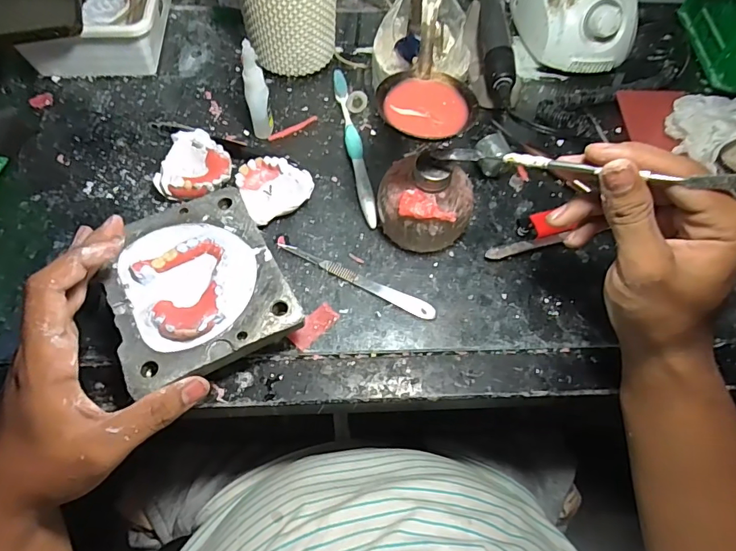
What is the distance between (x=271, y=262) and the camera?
325 millimetres

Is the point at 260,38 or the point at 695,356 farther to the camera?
the point at 260,38

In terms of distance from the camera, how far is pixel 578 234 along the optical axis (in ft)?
1.01

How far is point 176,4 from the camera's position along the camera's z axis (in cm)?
52.0

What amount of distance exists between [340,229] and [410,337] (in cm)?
11.1

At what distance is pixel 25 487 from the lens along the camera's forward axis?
249 millimetres

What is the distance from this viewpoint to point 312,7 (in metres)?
0.41

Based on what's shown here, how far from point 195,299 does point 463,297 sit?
20.1 centimetres

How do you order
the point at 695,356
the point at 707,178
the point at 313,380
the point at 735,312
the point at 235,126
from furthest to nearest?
1. the point at 235,126
2. the point at 735,312
3. the point at 313,380
4. the point at 695,356
5. the point at 707,178

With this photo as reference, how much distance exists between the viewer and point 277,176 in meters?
0.39

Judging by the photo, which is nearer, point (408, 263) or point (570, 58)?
point (408, 263)

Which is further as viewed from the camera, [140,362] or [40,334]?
[140,362]

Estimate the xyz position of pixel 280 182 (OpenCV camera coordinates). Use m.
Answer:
(-0.075, -0.080, 0.390)

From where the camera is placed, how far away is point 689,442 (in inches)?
11.11

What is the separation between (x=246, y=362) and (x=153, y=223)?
12.3 cm

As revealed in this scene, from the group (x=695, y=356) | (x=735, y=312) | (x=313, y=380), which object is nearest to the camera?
(x=695, y=356)

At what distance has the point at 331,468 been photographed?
1.175ft

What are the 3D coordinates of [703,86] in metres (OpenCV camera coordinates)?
(0.370, -0.209, 0.504)

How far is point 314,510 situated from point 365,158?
0.30 meters

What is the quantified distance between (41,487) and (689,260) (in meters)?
0.38

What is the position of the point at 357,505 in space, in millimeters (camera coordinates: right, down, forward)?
(-7, 159, 315)

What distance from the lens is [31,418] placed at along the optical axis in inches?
9.79

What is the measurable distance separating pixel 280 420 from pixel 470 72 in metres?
0.40
